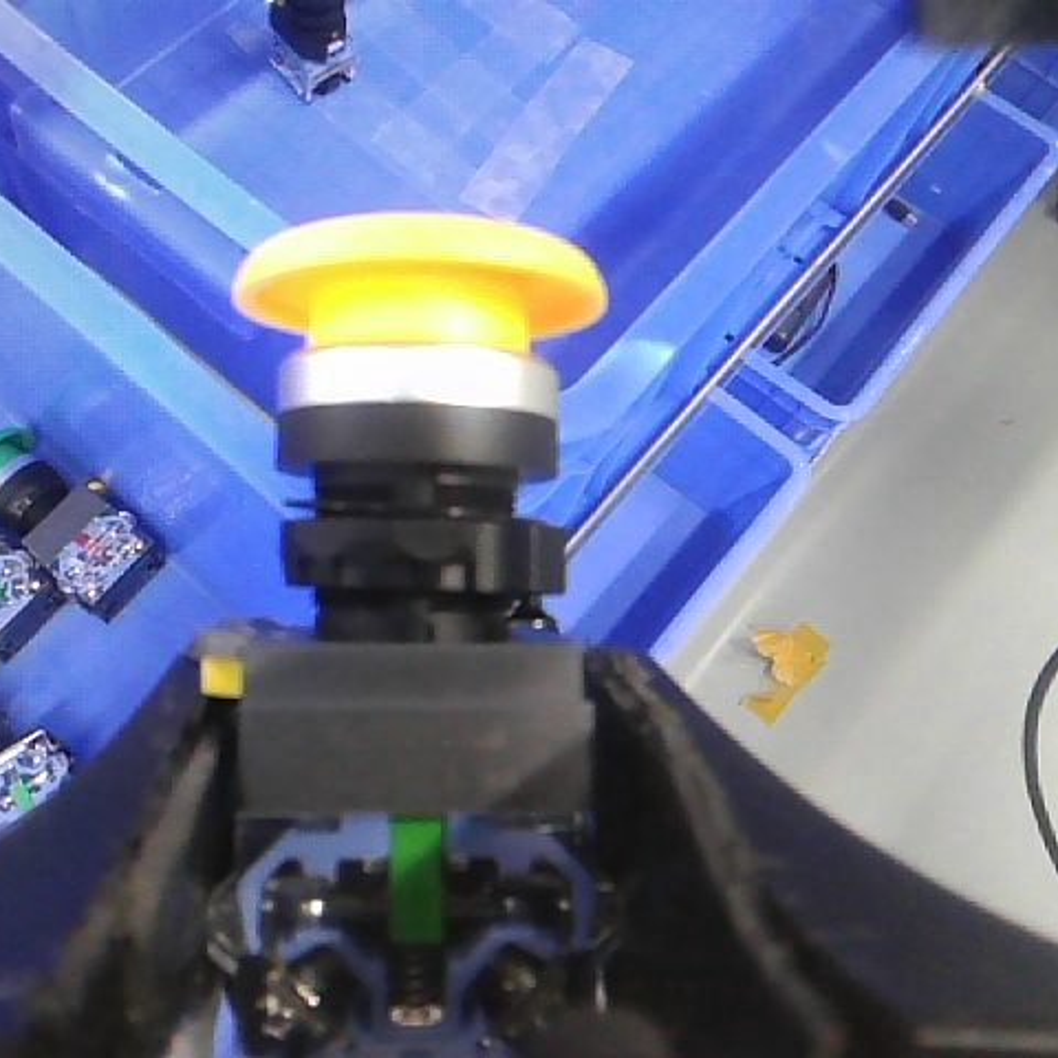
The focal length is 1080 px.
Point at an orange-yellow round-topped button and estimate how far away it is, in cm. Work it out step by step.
Pixel: (369, 276)
Opposite edges: (237, 276), (605, 287)
Size in pixels = sqrt((605 - 237)**2 + (287 - 276)**2) = 368 px
Real size ~ 3.3 cm
Depth = focal length * real size / size in pixels = 1080 * 3.3 / 368 = 9.7 cm
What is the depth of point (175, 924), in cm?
7.7
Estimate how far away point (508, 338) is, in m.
0.10
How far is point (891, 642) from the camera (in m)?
1.29
